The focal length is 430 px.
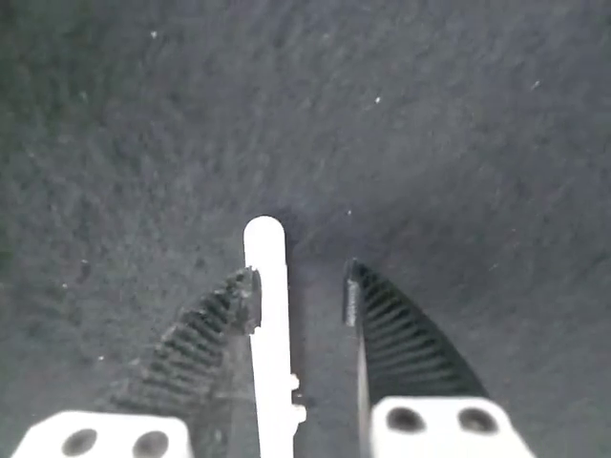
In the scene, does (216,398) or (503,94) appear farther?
(503,94)

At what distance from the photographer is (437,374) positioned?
3.46 inches

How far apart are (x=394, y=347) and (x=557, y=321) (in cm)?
8.3

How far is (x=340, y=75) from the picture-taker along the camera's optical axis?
115 mm

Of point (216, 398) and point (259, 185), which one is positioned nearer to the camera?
point (216, 398)

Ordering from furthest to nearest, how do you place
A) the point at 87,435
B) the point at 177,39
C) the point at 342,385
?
the point at 342,385, the point at 177,39, the point at 87,435

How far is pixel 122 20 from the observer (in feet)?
0.356

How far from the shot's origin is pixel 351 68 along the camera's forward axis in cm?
11.4

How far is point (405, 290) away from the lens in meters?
0.141

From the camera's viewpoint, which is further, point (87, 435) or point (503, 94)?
point (503, 94)

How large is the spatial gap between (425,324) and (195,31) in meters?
0.091

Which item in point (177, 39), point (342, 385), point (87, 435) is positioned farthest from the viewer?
point (342, 385)

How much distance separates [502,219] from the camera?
0.132 meters

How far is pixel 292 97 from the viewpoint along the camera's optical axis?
0.117 m

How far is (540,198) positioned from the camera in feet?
0.424

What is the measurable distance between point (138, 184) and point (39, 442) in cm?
7.1

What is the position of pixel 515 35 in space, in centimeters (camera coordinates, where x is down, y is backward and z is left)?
(-4.8, -11.1, -5.5)

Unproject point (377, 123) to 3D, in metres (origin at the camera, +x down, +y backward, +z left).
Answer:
(-0.028, -0.120, -0.021)

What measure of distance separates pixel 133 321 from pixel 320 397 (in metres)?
0.071

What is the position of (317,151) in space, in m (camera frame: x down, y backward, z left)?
(-0.020, -0.122, -0.005)

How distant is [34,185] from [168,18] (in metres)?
0.061

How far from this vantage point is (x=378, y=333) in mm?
100
